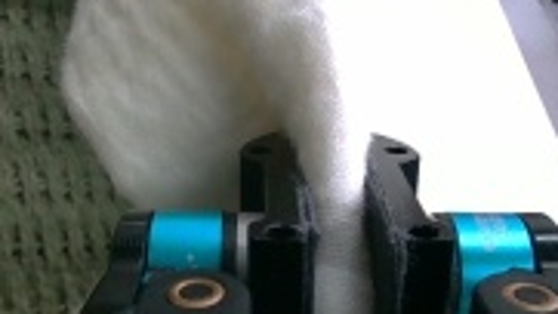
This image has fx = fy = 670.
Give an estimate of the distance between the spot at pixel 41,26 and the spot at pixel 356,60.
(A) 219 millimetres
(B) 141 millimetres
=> (A) 219 millimetres
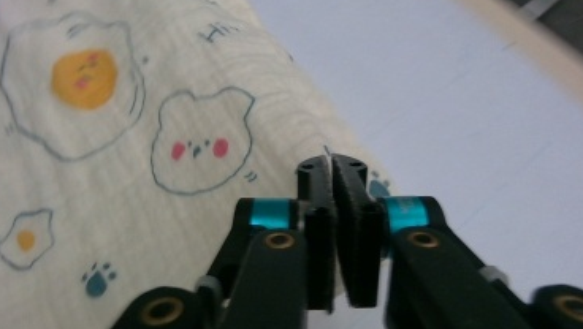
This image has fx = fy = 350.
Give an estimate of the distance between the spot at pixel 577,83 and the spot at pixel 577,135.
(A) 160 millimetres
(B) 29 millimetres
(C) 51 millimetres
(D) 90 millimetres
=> (C) 51 millimetres
